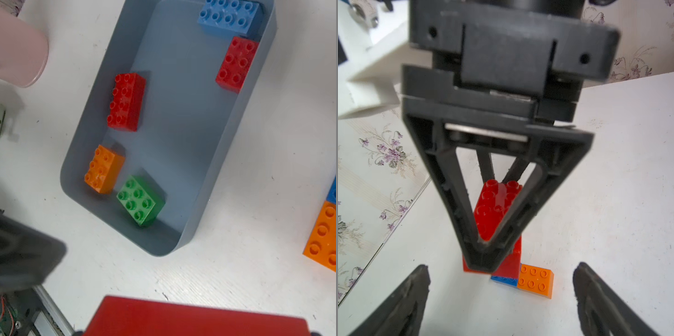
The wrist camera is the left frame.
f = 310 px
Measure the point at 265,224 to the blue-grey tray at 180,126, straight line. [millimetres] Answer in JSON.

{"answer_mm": 140}

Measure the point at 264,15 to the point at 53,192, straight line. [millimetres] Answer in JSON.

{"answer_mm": 347}

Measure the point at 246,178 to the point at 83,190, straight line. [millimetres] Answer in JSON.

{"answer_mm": 202}

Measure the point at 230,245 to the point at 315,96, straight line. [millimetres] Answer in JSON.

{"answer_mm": 158}

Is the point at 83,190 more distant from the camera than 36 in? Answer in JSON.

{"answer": false}

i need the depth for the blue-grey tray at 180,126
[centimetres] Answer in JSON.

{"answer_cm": 36.0}

